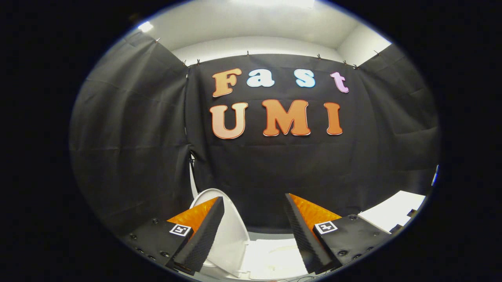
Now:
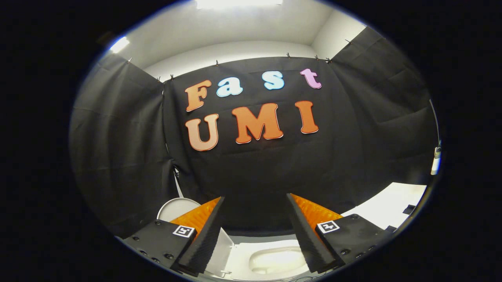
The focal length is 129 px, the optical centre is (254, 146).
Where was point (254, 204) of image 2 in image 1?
[268, 199]
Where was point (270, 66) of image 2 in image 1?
[301, 64]
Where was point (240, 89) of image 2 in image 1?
[272, 82]
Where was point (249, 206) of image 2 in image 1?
[263, 200]
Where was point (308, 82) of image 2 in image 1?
[337, 85]
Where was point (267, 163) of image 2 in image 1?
[291, 159]
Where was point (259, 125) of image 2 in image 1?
[288, 120]
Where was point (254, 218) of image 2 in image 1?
[265, 213]
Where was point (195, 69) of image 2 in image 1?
[224, 56]
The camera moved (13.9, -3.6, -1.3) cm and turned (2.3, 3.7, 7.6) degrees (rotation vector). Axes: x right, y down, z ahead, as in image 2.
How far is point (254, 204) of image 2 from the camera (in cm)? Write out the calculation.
In image 1: (268, 199)
Lens distortion: too large to triangulate
Depth by eye ≈ 106.7 cm
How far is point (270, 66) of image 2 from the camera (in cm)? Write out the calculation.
In image 1: (301, 64)
Lens distortion: too large to triangulate
Depth by eye ≈ 112.4 cm
